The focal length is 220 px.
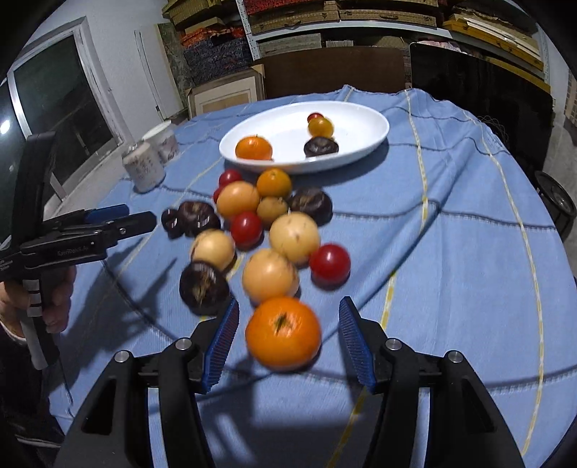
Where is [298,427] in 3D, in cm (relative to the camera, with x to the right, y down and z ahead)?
(0.5, 11.3, 10.3)

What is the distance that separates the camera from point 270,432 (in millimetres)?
103

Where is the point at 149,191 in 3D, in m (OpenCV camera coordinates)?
(-0.261, -0.100, 0.347)

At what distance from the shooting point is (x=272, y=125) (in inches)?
14.64

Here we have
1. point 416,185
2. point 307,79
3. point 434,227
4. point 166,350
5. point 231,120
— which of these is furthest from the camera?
point 307,79

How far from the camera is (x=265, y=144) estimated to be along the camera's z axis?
0.255 metres

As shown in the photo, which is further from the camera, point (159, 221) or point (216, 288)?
point (159, 221)

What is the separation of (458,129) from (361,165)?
25.2cm

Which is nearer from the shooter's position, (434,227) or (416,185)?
(434,227)

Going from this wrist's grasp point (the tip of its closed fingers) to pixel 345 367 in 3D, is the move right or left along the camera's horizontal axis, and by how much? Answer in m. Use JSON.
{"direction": "right", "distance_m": 0.034}

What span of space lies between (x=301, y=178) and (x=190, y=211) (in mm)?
135

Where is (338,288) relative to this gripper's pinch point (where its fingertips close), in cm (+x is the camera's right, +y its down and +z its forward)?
(3.5, -0.4, 3.1)

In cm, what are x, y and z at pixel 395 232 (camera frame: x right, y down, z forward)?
(8.7, -1.1, 16.8)

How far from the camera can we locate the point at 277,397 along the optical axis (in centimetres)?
11.9

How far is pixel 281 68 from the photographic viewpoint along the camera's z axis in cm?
101.6

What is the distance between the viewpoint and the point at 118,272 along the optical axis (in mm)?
226

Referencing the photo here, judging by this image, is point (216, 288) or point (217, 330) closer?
point (217, 330)

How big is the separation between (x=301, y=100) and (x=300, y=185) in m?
0.397

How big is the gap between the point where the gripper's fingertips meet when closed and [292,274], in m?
0.024

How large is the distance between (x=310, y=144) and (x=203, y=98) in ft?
4.876

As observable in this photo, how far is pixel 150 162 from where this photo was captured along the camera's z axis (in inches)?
12.67

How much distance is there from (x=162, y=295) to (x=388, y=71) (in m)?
1.345

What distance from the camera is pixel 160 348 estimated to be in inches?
6.03

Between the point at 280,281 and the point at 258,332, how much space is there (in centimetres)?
3.7

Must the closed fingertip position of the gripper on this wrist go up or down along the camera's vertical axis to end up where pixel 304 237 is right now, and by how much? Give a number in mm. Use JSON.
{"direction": "up", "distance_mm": 42}

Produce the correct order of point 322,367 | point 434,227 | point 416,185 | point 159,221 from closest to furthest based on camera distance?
point 322,367 < point 434,227 < point 416,185 < point 159,221

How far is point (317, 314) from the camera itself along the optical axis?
15.1 cm
